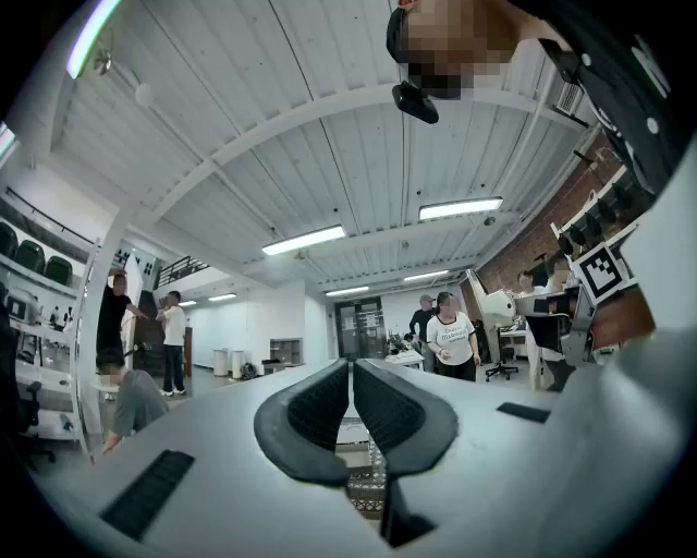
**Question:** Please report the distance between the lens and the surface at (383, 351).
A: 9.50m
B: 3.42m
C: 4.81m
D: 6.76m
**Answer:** C

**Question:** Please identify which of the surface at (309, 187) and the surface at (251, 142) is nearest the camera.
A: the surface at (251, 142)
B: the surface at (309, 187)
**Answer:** A

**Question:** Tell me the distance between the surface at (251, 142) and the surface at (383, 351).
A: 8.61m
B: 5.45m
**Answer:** B

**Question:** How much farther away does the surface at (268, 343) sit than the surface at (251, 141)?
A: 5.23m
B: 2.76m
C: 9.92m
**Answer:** B

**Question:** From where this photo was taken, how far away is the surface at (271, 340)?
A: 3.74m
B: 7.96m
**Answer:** A

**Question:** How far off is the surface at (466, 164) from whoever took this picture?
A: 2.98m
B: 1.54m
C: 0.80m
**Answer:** B

